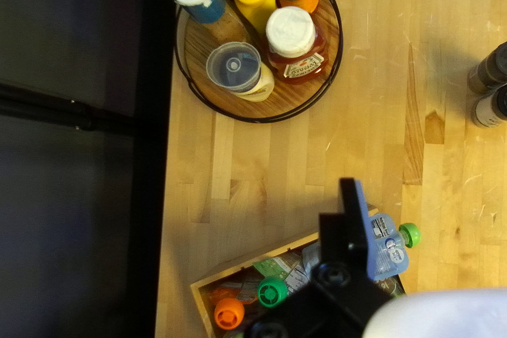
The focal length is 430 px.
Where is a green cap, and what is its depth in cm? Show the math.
Pixel: (272, 289)
Opposite edges: (260, 302), (282, 280)
Span in pixels = √((282 − 260)² + (302 − 280)²) = 31 px
Real span ≈ 3.6 cm
Distance = focal length × real span / span in pixels = 430 × 3.6 / 31 = 49.9 cm
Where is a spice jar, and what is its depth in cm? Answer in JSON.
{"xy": [506, 104], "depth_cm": 51.7}
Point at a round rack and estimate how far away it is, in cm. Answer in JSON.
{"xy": [292, 98], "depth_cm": 62.4}
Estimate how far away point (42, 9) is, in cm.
62.3
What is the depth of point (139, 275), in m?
0.892
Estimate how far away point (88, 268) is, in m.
0.733
